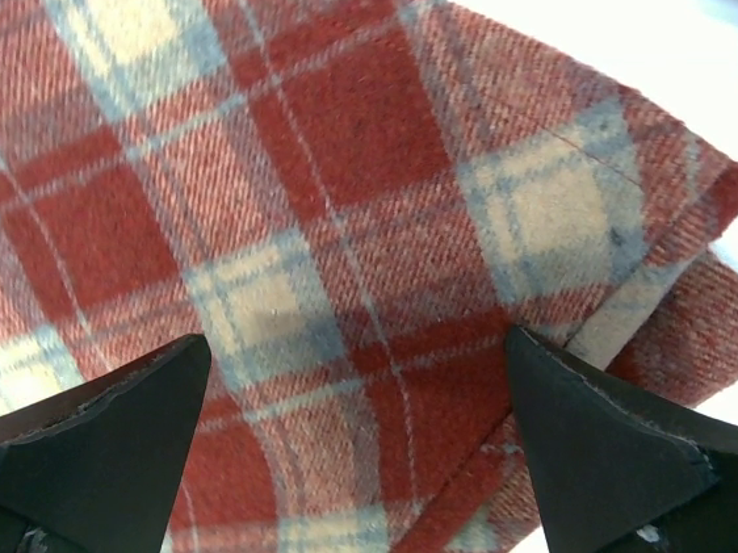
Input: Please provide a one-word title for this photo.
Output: Fabric
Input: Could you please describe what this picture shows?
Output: The picture shows a close view of a red, cream and grey-blue plaid fabric on a white surface, with two dark gripper fingers at the lower edge.
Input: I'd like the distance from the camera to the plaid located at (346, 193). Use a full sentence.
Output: Relative to the camera, the plaid located at (346, 193) sits at a depth of 14.3 cm.
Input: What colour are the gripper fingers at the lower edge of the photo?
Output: The gripper fingers are black.
